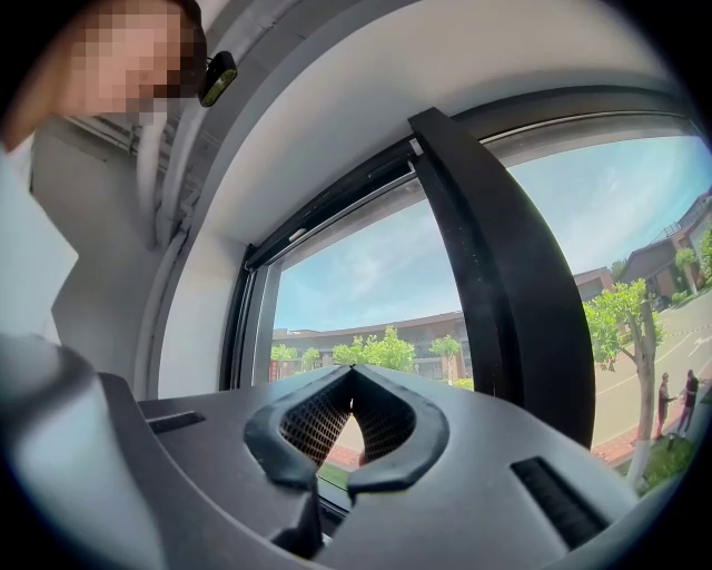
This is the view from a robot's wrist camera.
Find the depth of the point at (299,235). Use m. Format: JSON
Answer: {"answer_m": 0.521}
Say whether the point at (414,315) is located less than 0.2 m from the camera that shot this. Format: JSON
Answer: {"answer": false}
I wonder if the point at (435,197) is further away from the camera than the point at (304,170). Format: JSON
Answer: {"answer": false}
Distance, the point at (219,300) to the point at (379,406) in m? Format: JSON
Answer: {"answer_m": 0.836}
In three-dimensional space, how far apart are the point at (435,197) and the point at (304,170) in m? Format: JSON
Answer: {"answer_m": 0.422}
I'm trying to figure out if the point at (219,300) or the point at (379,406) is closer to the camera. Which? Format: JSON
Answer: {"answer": "point at (379,406)"}
